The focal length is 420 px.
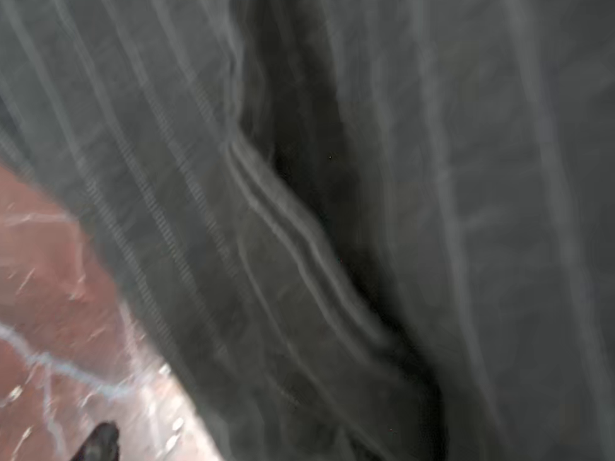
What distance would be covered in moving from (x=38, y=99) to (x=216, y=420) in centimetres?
9.2

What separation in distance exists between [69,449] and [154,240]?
8.0 cm

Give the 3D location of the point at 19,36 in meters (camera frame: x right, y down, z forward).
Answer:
(-0.070, -0.045, 0.090)

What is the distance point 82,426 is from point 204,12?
0.406ft

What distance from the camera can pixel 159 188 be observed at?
0.102 metres

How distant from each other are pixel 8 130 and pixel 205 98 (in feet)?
0.180

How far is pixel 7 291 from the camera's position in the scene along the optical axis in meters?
0.131

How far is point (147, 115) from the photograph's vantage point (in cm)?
9.8

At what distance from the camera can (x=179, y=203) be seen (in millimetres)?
103

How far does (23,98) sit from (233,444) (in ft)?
0.332

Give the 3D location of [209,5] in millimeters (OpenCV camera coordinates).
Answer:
(-23, -48, 91)

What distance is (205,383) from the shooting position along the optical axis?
0.375ft

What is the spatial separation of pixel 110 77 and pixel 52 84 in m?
0.015

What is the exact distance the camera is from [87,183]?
0.332 feet

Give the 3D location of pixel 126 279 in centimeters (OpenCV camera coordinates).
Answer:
(-5.0, 1.3, 11.1)

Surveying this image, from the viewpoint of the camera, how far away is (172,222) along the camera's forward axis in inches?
4.11

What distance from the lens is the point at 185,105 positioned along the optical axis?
98mm

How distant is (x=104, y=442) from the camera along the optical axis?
82 millimetres
